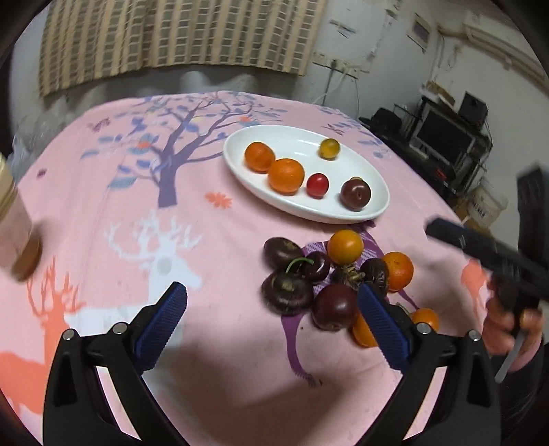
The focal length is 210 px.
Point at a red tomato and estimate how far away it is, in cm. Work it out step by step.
Location: (316, 185)
Edges: (312, 197), (322, 174)
Size in pixels = sqrt((322 - 312)^2 + (197 - 174)^2) = 25 px
Physical size: about 3.2 cm
Depth = focal length * physical size / size in pixels = 210 * 3.2 / 25 = 26.9 cm
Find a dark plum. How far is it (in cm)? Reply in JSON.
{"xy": [355, 194], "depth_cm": 24.9}
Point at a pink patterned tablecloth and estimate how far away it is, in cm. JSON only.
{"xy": [137, 206], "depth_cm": 20.2}
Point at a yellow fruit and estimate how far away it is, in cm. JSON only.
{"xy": [329, 148], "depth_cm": 34.9}
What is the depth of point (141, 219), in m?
0.192
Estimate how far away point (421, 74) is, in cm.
98.1
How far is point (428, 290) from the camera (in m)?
0.203
